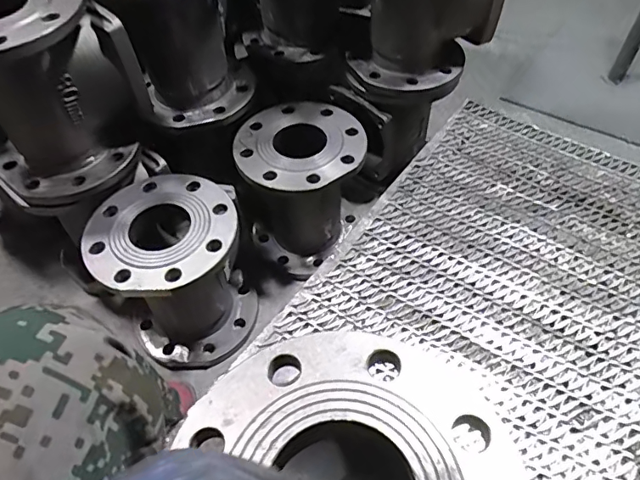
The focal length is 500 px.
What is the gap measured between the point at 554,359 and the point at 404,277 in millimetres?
186

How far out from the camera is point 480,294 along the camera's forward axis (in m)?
0.59

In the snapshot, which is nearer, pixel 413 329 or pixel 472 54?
pixel 413 329

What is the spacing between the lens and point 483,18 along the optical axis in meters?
0.71

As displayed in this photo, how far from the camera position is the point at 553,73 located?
1.12 m

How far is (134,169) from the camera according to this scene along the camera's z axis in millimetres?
700

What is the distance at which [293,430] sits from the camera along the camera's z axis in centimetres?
28.2

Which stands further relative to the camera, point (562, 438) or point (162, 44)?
point (162, 44)

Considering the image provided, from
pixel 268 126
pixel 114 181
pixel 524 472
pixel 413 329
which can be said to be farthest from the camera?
pixel 268 126

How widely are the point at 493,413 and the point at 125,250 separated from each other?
46.5 centimetres

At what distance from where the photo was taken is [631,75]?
1.10 meters

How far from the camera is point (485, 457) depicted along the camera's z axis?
479mm

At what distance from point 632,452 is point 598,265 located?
21.8 centimetres

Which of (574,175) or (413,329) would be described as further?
(574,175)

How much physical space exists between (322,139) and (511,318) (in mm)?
350

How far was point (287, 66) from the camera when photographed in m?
0.80

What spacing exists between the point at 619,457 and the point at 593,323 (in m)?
0.14

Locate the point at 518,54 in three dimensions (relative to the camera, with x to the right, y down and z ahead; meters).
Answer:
(0.452, -0.423, 1.134)

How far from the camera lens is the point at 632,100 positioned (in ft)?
3.51

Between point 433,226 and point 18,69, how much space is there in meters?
0.52

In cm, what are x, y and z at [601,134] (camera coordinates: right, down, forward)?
(57.1, -21.4, 101.0)

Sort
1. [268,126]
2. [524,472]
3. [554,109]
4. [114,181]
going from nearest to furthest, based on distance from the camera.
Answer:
[524,472], [114,181], [268,126], [554,109]

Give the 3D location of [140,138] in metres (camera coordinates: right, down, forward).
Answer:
(-0.261, -0.148, 0.724)
